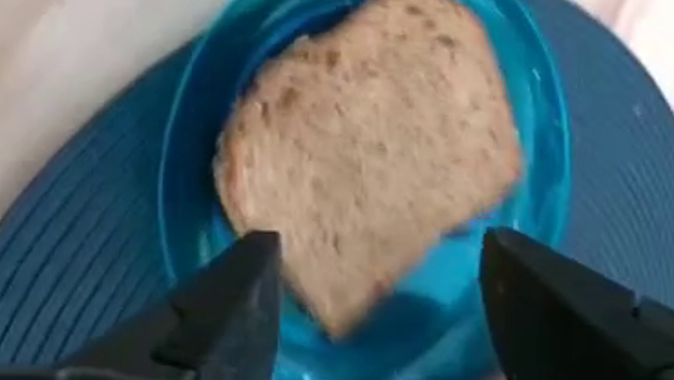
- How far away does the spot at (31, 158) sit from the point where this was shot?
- 0.147 m or so.
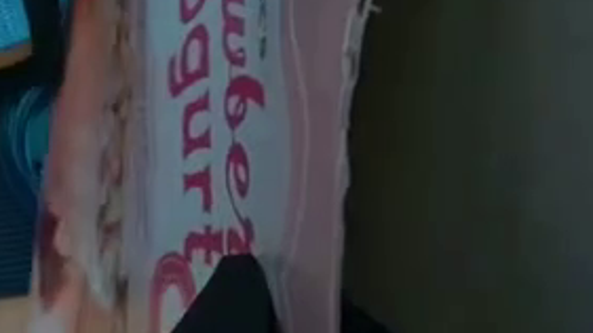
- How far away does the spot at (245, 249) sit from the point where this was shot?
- 0.107 m or so.
